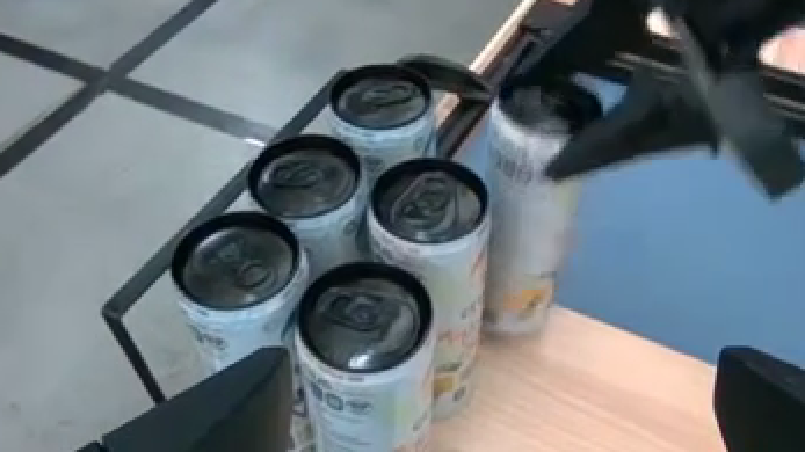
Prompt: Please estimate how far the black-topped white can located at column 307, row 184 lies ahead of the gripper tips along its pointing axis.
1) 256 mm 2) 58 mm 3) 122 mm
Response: 1

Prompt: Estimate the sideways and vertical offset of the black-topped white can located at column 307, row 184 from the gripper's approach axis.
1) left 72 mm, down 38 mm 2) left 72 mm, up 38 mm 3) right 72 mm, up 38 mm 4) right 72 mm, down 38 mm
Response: 1

